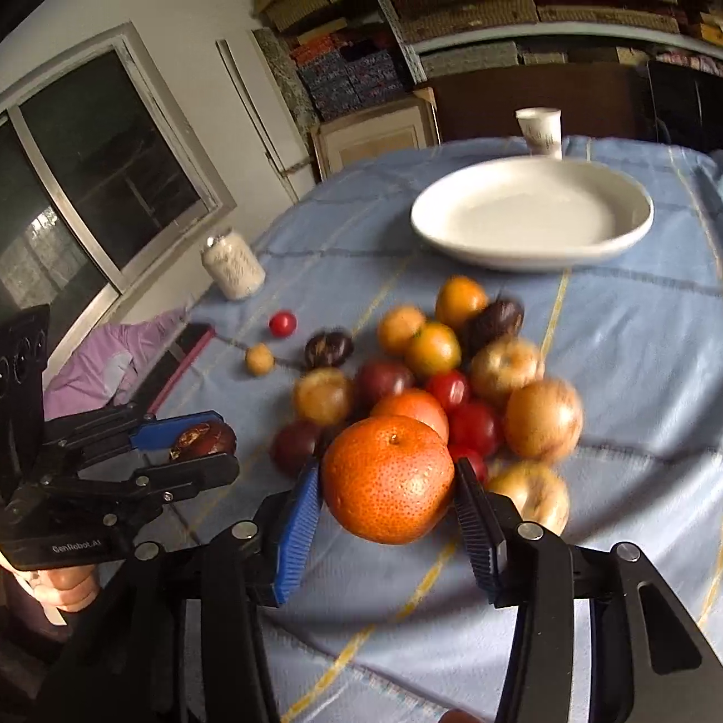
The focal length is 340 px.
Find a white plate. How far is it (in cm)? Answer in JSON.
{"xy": [527, 212], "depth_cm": 32.6}
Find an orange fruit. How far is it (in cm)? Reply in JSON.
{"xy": [388, 473], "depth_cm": 10.3}
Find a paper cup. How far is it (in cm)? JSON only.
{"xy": [540, 124], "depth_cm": 36.8}
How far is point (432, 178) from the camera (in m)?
0.49
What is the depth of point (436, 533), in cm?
16.3
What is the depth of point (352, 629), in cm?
12.7
